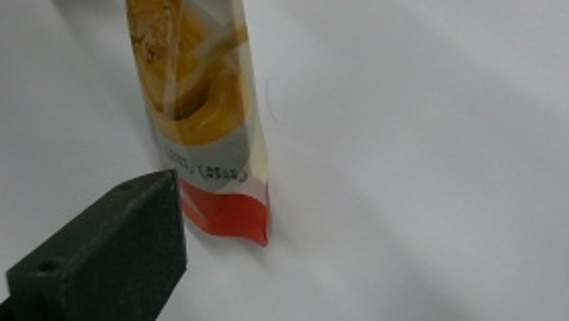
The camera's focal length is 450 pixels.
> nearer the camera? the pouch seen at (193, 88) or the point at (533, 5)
I'd say the pouch seen at (193, 88).
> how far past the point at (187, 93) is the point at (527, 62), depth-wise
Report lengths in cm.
6.1 cm.
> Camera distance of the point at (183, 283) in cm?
Approximately 17.2 cm.
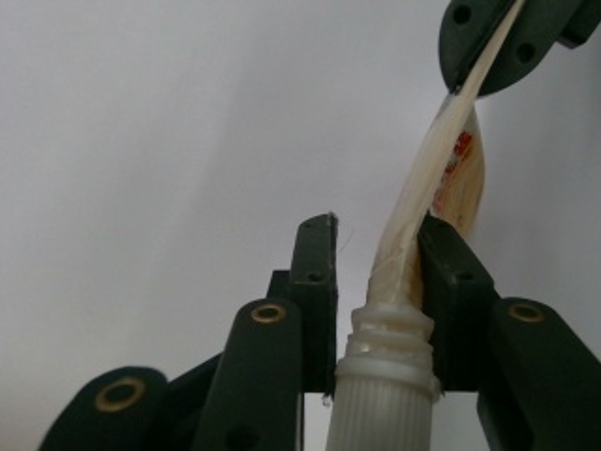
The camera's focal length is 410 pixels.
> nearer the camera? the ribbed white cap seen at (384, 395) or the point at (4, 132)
I'd say the ribbed white cap seen at (384, 395).
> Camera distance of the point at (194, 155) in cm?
Approximately 24.9 cm.
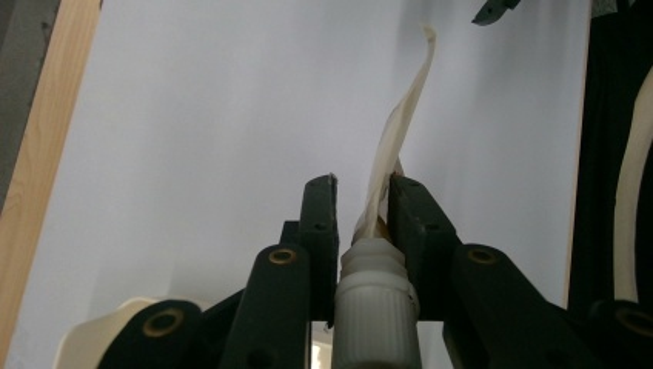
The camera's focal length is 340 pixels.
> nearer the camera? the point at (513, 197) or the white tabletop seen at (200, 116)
I'd say the point at (513, 197).
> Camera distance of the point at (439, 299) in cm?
Approximately 8.1 cm.
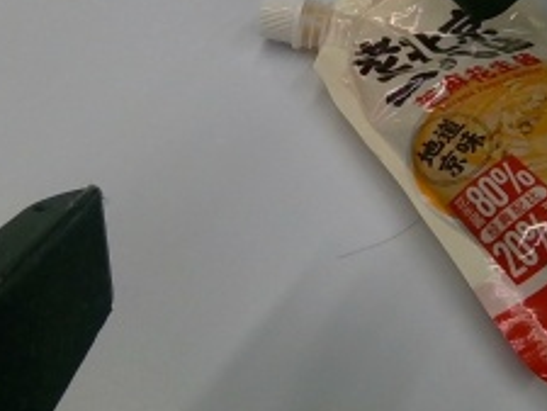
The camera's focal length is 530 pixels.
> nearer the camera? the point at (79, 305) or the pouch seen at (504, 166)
I'd say the point at (79, 305).
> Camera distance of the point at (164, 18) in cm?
Approximately 22.9 cm.
